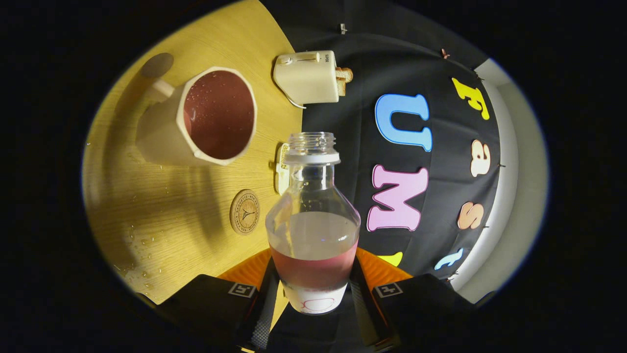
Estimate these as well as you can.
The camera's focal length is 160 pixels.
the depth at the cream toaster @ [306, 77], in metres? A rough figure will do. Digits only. 0.33
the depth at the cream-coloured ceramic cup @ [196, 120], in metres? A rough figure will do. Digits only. 0.12
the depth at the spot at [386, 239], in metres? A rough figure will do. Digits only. 0.75
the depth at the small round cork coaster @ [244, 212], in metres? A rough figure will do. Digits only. 0.25
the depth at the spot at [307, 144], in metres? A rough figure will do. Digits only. 0.08
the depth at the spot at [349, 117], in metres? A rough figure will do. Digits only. 0.69
